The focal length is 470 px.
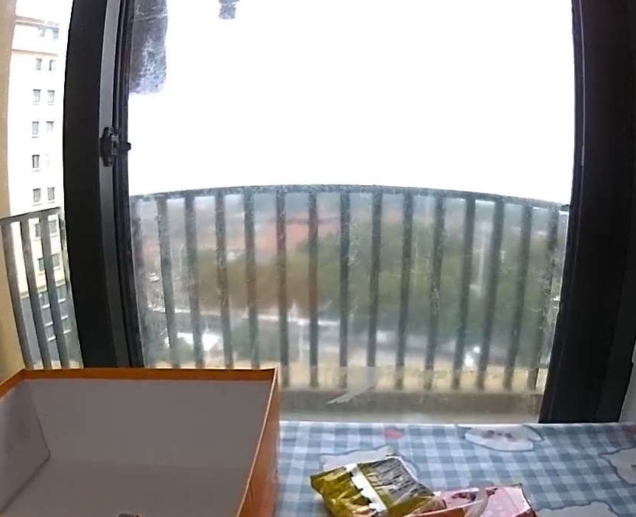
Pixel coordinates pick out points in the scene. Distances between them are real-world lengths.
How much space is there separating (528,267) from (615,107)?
316 mm

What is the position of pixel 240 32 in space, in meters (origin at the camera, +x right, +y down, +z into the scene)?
(-0.122, -0.369, 0.684)

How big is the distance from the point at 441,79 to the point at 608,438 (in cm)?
56.7

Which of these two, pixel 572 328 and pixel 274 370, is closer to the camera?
pixel 274 370

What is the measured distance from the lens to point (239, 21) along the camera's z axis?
0.680 metres

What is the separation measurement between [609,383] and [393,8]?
27.22 inches

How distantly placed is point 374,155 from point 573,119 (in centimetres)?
33.4

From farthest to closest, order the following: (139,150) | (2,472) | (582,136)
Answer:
(139,150) → (582,136) → (2,472)

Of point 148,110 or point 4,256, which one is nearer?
point 148,110

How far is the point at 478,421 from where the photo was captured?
73.4 cm

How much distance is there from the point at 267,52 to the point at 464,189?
37.2cm

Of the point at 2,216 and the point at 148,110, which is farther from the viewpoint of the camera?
the point at 2,216

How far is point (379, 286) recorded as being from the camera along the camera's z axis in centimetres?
74.5

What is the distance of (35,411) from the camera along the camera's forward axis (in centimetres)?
44.2

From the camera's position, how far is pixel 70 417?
440 mm

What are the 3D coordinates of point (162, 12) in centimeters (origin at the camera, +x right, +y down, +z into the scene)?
(-25.2, -42.7, 68.0)

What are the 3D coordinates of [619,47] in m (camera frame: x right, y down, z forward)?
(0.462, -0.382, 0.596)

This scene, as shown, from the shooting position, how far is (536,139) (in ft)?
2.251

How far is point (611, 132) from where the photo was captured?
24.69 inches

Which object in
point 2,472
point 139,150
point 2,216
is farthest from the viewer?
point 2,216

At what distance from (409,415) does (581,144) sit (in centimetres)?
53.7

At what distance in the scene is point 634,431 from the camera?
495 mm

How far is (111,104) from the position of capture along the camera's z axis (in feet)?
2.206
